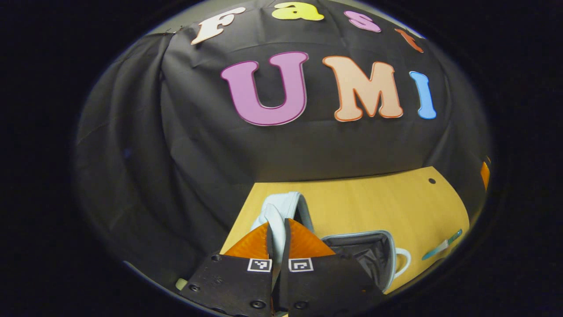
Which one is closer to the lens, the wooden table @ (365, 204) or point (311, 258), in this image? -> point (311, 258)
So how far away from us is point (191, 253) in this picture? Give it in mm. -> 554 millimeters
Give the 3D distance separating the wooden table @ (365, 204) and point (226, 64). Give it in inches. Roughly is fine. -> 33 inches
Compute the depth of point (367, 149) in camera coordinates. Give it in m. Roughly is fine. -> 0.53 meters
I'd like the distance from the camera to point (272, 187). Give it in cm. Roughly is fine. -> 67 centimeters
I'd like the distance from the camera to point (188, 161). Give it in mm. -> 622 millimeters
